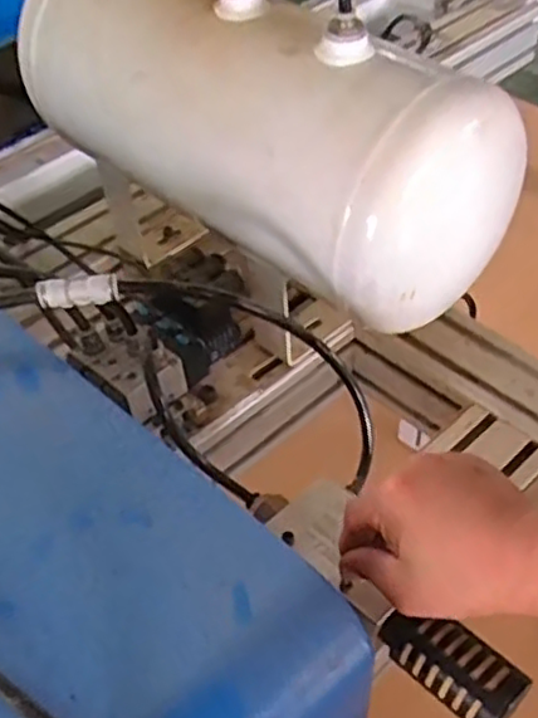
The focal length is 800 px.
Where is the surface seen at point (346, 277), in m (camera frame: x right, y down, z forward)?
(0.048, -0.050, 0.502)

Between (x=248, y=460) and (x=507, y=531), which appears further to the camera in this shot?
(x=248, y=460)

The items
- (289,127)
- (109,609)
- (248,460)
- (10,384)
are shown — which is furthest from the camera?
(248,460)

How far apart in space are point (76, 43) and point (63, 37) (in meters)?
0.016

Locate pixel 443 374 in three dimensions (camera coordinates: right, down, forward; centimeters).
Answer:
(13.6, 1.2, 61.9)

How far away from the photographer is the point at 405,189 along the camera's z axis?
491 mm

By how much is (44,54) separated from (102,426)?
0.369m

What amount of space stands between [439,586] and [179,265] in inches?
12.73

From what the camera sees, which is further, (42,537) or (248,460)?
(248,460)

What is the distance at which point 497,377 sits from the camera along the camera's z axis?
0.615 metres

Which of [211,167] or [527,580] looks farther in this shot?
[211,167]

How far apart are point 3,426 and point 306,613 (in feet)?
0.591

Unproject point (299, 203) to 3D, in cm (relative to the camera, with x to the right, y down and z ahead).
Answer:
(1.9, -9.5, 50.5)

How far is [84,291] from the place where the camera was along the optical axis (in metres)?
0.440

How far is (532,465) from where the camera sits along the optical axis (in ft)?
1.868

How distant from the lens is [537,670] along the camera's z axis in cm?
65.9

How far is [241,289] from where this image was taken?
582 millimetres

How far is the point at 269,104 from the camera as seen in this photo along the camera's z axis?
1.699 feet

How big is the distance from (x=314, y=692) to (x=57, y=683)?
0.342ft

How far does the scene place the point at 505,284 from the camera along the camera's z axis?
1.150 m

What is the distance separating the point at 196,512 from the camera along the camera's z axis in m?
0.357

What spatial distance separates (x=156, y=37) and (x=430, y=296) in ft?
0.851

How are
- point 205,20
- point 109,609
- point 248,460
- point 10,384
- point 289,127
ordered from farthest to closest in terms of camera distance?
point 248,460 > point 205,20 > point 289,127 > point 10,384 > point 109,609
